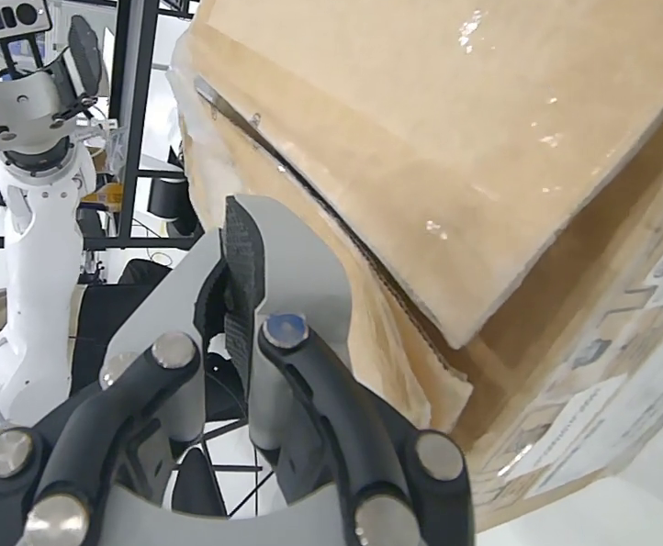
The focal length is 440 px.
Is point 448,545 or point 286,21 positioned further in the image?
point 286,21

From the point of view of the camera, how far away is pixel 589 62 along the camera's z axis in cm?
9.4

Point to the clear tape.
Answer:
(473, 27)

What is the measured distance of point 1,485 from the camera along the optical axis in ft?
0.196

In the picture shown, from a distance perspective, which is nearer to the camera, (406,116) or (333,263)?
(333,263)

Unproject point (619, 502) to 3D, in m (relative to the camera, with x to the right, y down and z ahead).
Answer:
(0.154, 0.124, 0.282)

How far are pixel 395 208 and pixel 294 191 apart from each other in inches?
1.84

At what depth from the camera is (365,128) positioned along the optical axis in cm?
14.2

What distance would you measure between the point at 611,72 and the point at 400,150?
5.4 cm

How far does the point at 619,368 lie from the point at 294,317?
0.420 ft

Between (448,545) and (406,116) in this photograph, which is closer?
(448,545)

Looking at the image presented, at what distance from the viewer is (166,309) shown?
0.092 meters

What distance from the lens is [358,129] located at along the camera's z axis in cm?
14.4

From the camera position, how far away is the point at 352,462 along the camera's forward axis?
69mm

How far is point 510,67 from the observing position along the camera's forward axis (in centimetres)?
10.8

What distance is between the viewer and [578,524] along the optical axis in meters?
0.303

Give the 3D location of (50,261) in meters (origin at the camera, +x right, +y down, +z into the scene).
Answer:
(-0.332, -0.005, 0.479)

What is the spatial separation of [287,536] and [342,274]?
0.048 m
